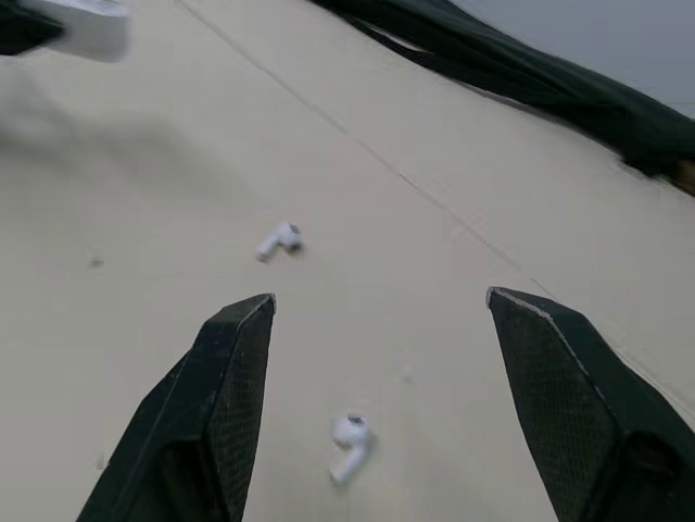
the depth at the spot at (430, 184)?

I'd say 33.3 centimetres.

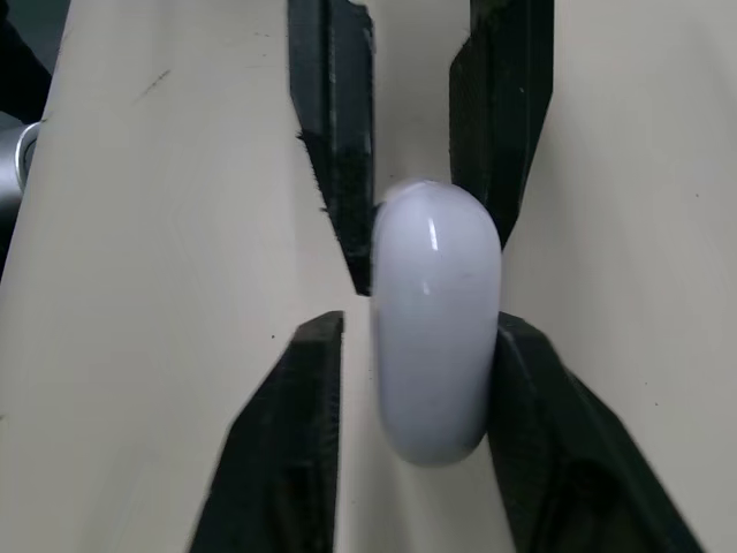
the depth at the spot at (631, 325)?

I'd say 14.7 centimetres.

